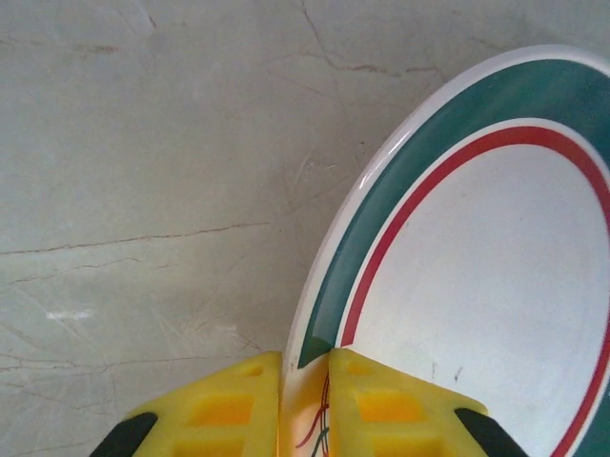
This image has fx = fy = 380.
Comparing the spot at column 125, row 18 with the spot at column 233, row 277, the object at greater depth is the spot at column 233, row 277.
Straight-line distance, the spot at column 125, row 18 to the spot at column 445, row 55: 91 millimeters.
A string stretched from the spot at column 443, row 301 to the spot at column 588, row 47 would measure 103 millimeters.
